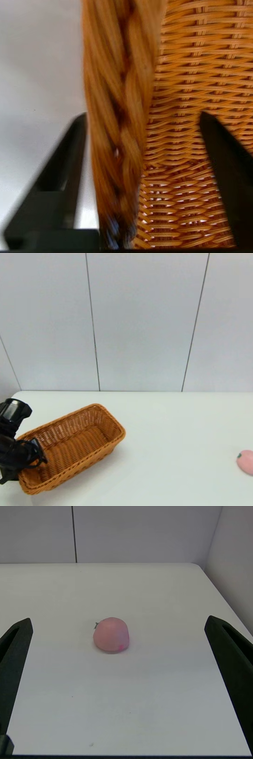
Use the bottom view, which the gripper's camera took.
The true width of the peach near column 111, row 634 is 2.5 inches.
